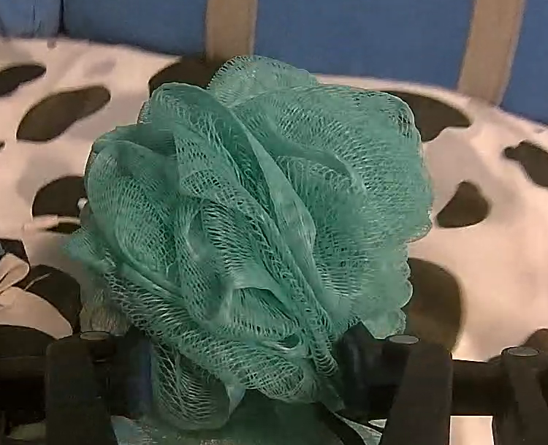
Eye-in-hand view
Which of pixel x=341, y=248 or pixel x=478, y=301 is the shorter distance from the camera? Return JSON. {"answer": "pixel x=341, y=248"}
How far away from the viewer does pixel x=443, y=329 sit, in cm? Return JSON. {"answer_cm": 28.0}
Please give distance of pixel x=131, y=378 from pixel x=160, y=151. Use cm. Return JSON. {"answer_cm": 4.9}
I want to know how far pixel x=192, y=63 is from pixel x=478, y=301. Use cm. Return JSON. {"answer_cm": 32.0}
